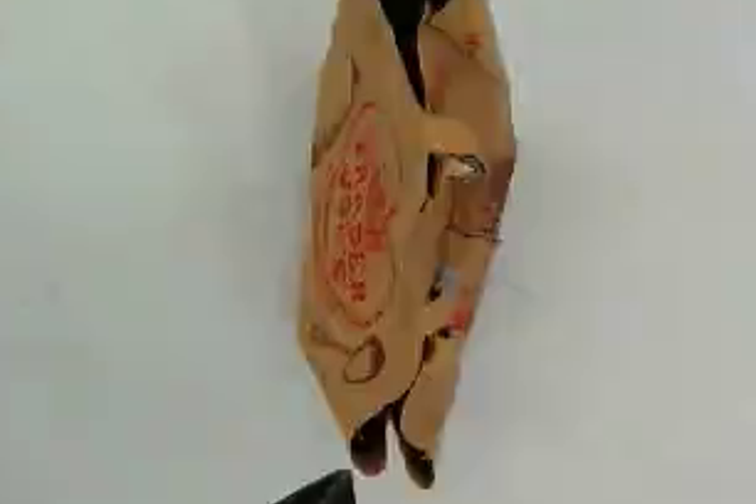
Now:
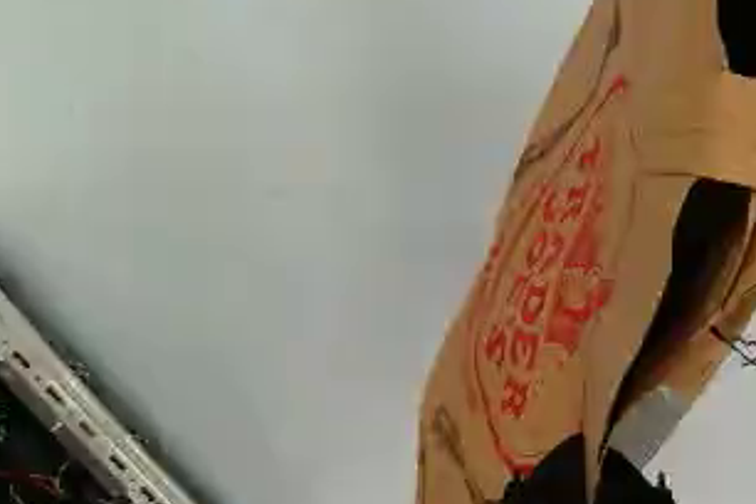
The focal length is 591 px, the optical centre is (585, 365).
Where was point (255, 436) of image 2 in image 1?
out of view
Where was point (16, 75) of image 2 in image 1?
out of view
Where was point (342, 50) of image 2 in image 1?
[122, 145]
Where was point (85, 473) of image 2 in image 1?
out of view
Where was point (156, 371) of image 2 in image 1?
out of view
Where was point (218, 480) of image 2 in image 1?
out of view
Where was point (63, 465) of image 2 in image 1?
out of view
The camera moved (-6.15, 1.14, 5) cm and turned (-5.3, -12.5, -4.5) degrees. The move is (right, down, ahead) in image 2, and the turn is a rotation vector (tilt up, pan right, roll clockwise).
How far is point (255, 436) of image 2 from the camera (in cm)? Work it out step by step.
In image 1: out of view, so can't triangulate
Depth: about 77.4 cm
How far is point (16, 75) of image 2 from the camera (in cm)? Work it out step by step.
In image 1: out of view, so can't triangulate
Depth: about 61.5 cm
